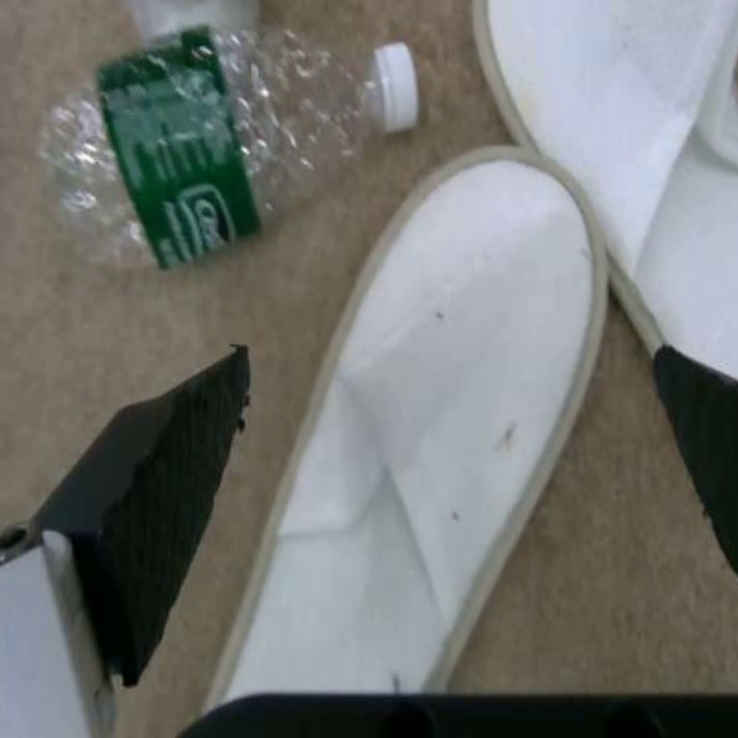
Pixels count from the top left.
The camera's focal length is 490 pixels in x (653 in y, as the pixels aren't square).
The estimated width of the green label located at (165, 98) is 2.0 in.
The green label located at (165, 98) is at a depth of 8.0 in.
